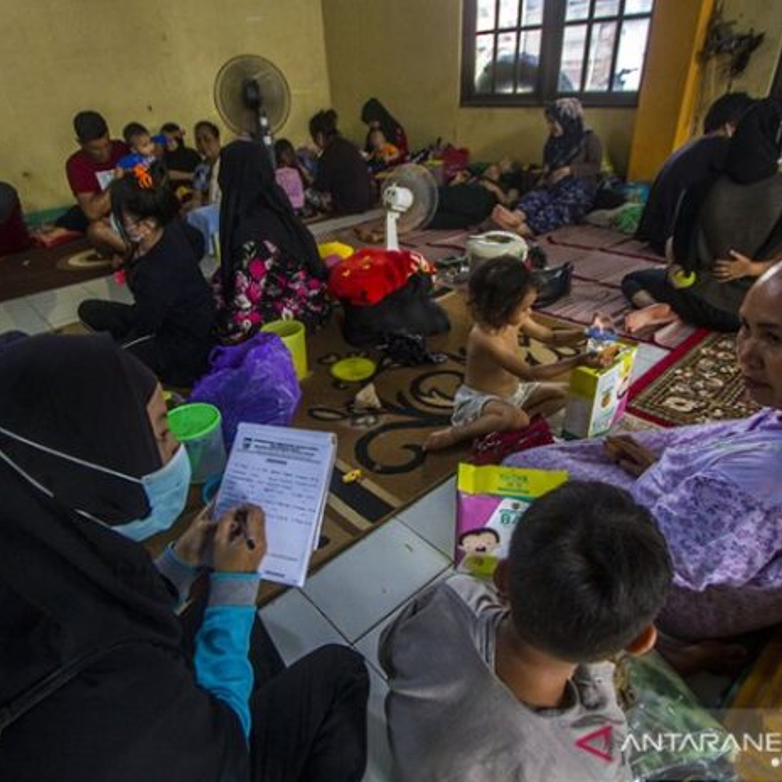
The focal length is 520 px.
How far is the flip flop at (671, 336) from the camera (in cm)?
272.3
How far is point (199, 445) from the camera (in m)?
1.848
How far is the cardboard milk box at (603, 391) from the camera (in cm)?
189.7
